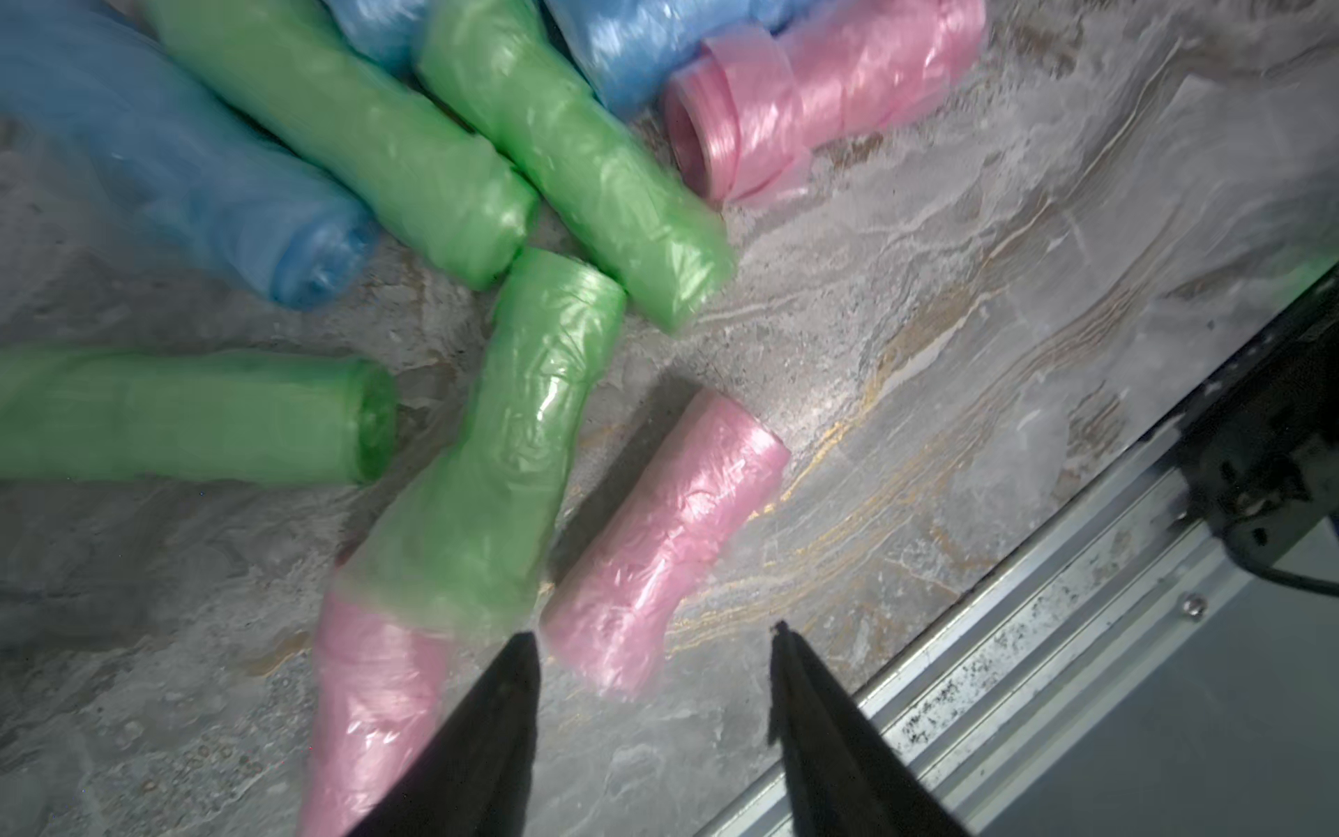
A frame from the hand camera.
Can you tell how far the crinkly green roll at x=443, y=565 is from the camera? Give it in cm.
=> 14 centimetres
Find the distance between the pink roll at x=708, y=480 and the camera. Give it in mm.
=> 153 millimetres
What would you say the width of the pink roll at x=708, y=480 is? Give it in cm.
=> 4 centimetres
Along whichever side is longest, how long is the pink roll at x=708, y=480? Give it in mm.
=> 97 millimetres
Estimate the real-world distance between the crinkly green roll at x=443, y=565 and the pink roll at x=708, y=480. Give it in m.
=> 0.08 metres
